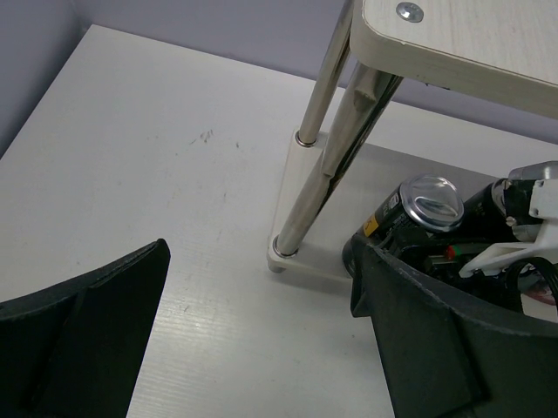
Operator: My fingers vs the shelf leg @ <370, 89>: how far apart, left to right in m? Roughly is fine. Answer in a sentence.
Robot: The arm's lateral step to align the jaws with the shelf leg @ <370, 89> is 0.05 m right.
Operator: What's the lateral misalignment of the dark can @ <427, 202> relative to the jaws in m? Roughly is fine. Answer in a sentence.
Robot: I need to move sideways to line up with the dark can @ <427, 202>, and the move is 0.12 m right.
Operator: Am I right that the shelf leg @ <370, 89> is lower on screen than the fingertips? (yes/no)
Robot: No.
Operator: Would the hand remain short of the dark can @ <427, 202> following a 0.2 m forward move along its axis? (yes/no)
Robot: no
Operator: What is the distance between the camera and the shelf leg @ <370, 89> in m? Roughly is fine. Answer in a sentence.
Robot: From the lens, the shelf leg @ <370, 89> is about 0.17 m away.
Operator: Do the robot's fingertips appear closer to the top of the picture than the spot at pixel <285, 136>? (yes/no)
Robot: No.
